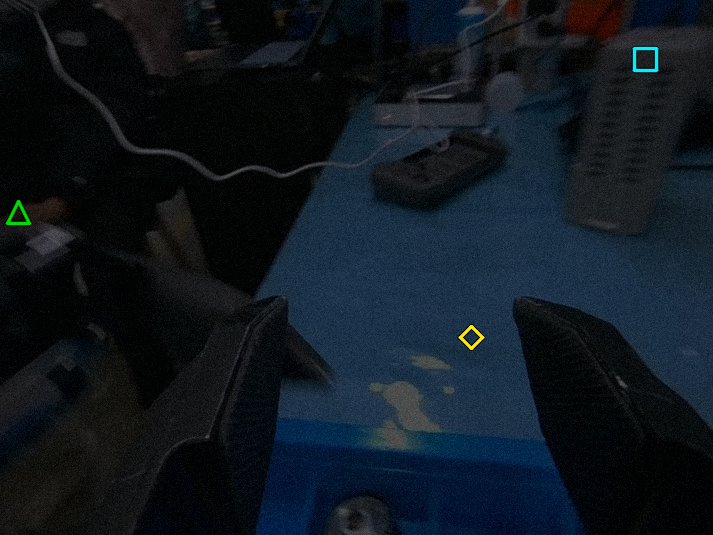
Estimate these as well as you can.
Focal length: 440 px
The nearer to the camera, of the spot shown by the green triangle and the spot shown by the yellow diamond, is the spot shown by the yellow diamond.
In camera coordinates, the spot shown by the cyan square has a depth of 357 mm.
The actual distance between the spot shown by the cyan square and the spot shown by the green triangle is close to 1063 mm.
